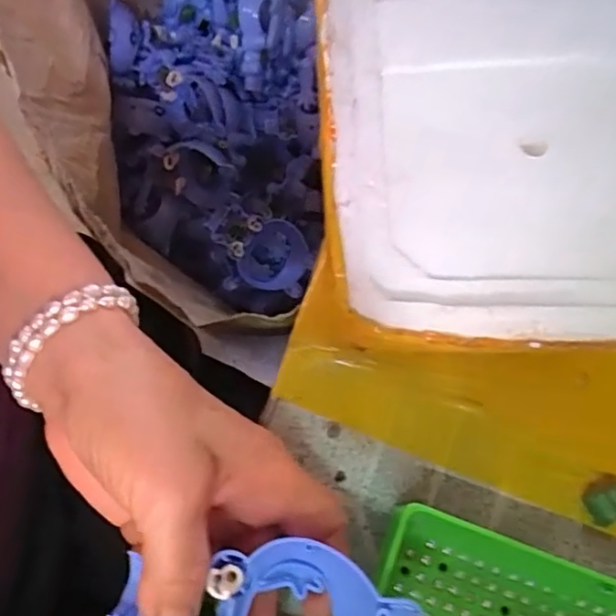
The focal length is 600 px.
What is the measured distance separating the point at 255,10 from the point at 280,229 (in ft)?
0.631

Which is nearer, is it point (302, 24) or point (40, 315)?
point (40, 315)

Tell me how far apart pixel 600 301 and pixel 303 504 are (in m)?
0.144

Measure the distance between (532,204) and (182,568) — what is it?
20.3 centimetres

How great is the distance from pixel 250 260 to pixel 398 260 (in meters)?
0.301

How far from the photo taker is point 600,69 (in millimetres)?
282

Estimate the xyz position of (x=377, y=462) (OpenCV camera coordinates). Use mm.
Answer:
(31, 68, 260)

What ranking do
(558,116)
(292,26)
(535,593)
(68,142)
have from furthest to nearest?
(292,26)
(68,142)
(558,116)
(535,593)

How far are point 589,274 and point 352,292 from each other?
0.325 ft

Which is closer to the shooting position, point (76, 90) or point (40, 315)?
point (40, 315)

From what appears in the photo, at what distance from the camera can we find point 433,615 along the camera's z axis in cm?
23.7

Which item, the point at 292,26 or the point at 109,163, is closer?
the point at 109,163

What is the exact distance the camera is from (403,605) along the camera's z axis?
193 mm

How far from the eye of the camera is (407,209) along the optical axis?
26.0cm

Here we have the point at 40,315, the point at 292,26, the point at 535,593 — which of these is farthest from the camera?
the point at 292,26

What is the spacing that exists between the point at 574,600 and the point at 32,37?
18.38 inches

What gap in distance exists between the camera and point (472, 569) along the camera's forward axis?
242mm

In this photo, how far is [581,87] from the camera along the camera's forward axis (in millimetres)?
281

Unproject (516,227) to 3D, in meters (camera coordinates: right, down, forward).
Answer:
(0.088, -0.033, 0.262)

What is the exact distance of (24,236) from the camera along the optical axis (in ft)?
0.767

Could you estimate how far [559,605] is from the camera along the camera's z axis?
23.9cm

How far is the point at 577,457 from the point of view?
269 mm

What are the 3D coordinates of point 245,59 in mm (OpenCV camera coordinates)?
(-57, -221, 551)
